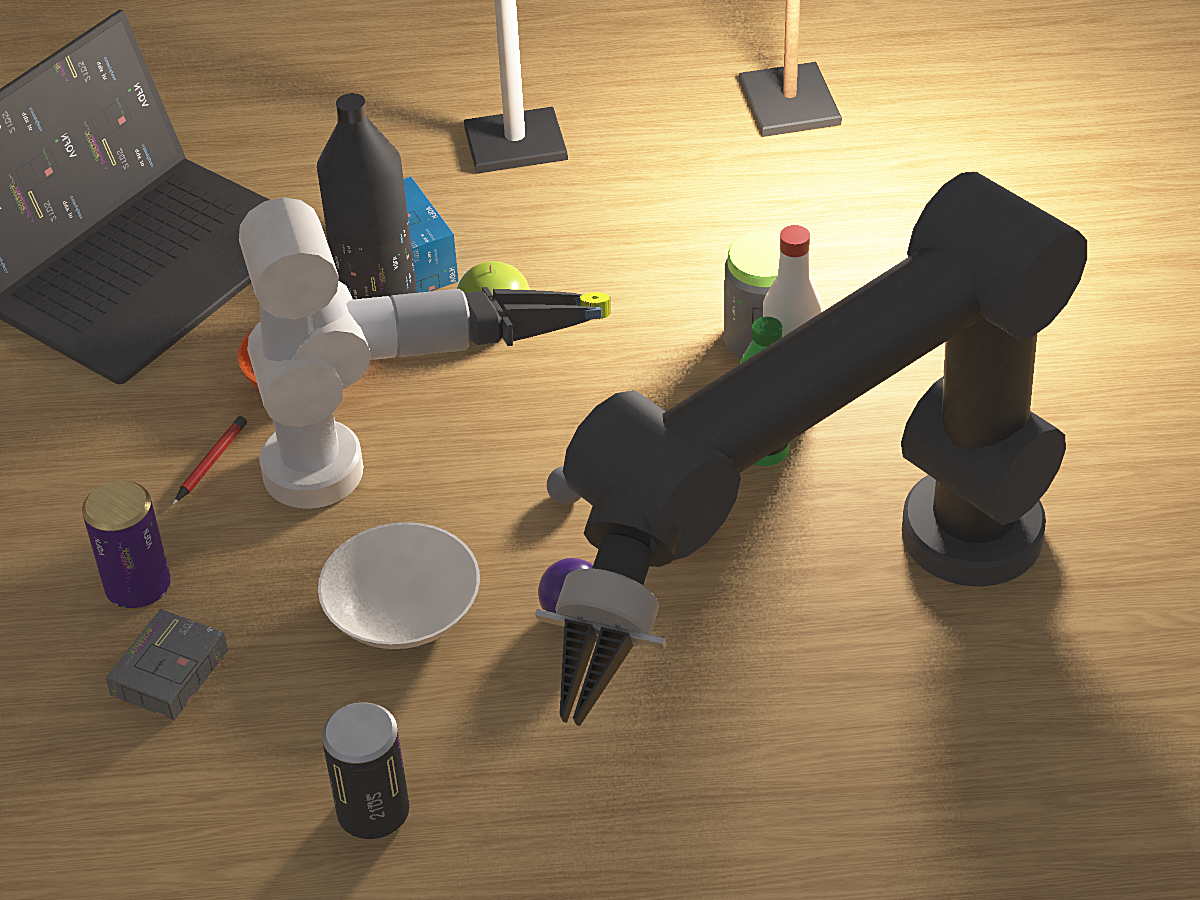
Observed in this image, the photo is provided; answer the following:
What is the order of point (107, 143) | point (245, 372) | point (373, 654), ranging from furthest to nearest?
point (107, 143)
point (245, 372)
point (373, 654)

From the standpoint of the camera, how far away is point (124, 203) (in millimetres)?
2659

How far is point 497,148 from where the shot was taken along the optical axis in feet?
8.875

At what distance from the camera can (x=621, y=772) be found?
206.9 cm

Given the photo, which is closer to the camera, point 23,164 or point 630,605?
point 630,605

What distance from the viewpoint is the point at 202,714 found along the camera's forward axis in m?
2.132

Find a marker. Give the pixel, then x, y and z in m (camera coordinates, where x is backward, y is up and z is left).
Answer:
[211,457], at (-2.358, -0.008, 0.407)

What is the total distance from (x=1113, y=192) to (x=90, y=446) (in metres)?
1.203

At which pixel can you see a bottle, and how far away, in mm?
[365, 206], 2327 mm

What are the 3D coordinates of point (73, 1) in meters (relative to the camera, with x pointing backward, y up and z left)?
(-2.981, 0.593, 0.697)

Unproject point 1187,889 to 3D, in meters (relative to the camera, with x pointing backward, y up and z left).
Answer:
(-1.961, -0.383, -0.511)

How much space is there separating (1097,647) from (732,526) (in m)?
0.381

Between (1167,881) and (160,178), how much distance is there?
1.433 meters

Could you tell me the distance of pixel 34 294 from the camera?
2.547 metres

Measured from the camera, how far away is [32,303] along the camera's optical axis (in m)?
2.536

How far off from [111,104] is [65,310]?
264 millimetres

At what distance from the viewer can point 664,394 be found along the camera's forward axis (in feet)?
7.934

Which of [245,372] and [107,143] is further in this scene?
[107,143]

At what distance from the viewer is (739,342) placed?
243.2 centimetres
